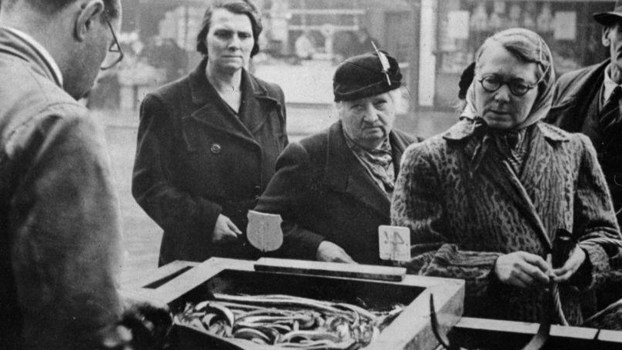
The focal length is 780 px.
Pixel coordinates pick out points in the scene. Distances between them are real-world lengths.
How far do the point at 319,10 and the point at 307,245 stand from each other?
84 centimetres

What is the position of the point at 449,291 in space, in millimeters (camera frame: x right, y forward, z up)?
(424, 2410, -358)

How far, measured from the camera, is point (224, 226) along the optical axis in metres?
2.89

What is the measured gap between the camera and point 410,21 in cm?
267

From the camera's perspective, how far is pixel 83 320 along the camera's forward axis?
4.80 ft

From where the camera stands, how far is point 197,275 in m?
2.64

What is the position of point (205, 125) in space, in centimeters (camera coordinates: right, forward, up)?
(-39, 287, 18)

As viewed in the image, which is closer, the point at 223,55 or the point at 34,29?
the point at 34,29

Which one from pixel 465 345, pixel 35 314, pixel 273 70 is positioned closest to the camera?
pixel 35 314

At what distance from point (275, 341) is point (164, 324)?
0.38m

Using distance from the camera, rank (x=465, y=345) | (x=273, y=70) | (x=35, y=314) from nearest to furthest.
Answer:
1. (x=35, y=314)
2. (x=465, y=345)
3. (x=273, y=70)

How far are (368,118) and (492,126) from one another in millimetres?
447

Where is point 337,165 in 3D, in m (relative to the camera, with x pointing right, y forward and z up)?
(0.10, 2.82, 0.03)

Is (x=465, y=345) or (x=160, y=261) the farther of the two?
(x=160, y=261)

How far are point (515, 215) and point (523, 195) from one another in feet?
0.23

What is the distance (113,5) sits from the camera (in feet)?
6.04

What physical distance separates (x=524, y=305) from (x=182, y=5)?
160 cm

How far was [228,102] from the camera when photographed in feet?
9.40

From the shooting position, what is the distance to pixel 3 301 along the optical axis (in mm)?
1550

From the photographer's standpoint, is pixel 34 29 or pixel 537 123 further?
pixel 537 123

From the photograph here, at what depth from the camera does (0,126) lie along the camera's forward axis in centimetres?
147

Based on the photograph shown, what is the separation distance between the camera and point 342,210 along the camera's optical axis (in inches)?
111

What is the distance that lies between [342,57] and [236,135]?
1.61 ft
